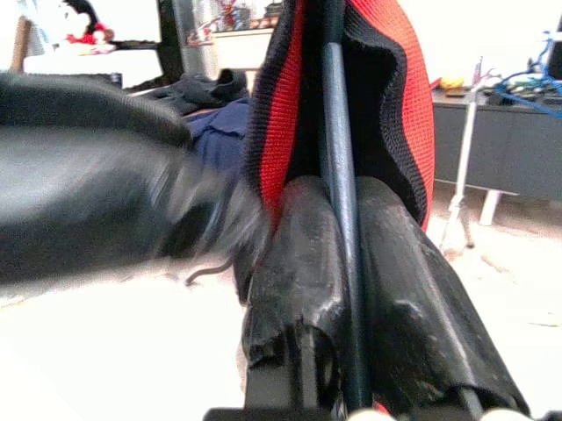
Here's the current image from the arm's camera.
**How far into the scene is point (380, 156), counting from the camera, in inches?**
3.8

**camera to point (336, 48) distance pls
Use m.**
0.088

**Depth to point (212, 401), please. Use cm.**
89.7

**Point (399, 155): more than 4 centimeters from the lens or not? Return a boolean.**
True

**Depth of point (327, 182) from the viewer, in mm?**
83

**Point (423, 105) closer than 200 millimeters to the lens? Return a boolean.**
True

